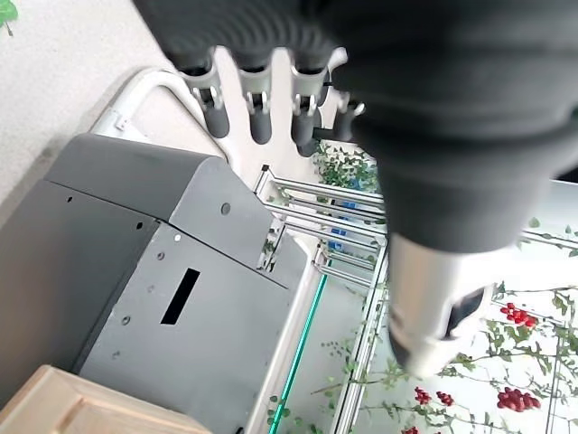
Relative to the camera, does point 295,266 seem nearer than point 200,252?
No

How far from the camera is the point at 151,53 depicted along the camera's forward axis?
2.521 feet

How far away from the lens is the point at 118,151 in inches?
22.73

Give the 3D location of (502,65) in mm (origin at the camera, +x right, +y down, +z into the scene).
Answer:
(31, -25, 43)

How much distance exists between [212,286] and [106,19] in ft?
2.22

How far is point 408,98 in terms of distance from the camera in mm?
52

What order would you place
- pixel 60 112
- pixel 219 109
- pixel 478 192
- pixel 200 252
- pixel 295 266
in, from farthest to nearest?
pixel 295 266
pixel 60 112
pixel 200 252
pixel 219 109
pixel 478 192

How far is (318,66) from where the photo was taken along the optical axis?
0.417 feet

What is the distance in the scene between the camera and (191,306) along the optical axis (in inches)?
21.06

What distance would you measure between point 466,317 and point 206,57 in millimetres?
118

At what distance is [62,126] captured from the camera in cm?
65.4

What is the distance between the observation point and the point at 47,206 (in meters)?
0.58

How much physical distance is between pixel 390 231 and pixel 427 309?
2.1cm

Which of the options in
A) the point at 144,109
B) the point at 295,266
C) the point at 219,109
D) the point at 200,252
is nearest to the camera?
the point at 219,109

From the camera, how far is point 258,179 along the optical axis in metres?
1.33

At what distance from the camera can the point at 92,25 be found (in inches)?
25.41

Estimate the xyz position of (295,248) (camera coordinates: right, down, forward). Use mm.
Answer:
(2, 49, 923)

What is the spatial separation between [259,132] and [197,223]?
354mm

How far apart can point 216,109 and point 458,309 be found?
0.14m

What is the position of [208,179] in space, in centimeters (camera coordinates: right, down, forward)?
(-15.4, -9.5, 50.1)

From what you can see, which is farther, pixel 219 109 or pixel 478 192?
pixel 219 109

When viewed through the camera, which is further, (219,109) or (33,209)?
(33,209)

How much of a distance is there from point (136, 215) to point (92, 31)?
0.51m
